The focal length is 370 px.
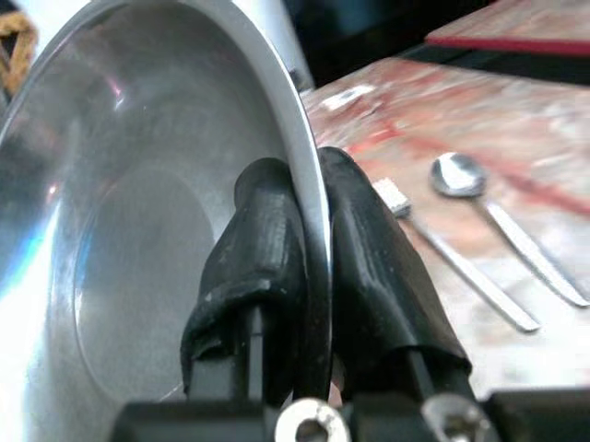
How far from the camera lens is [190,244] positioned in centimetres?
13.1

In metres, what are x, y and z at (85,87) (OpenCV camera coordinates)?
(-0.091, -0.057, 0.164)

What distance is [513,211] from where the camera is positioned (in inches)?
9.89

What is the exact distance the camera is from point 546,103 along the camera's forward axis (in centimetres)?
37.0

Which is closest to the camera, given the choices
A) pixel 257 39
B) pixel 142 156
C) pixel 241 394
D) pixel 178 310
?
pixel 241 394

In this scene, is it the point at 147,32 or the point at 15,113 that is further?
the point at 15,113

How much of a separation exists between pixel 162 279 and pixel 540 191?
254mm

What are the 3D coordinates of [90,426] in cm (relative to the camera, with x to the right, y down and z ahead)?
(-7.6, 8.0, 14.1)

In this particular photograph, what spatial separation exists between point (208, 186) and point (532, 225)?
20.7cm

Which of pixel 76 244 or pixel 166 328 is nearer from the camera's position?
pixel 166 328

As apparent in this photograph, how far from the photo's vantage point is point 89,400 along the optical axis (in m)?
0.147

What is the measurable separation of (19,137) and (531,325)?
0.254 metres

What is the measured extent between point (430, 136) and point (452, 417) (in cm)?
40.0

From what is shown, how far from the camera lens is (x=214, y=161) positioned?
0.129 meters

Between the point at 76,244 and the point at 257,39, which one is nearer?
the point at 257,39

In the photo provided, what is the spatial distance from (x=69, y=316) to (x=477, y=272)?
215 mm

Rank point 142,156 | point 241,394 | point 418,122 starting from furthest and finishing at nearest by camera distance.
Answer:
point 418,122 → point 142,156 → point 241,394

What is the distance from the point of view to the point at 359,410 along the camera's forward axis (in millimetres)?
56

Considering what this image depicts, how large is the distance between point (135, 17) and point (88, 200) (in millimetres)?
88

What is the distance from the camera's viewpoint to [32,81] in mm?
163

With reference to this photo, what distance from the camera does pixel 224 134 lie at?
0.126 metres

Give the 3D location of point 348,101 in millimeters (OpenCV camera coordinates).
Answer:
(107, -225, 731)

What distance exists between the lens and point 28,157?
17.5 cm
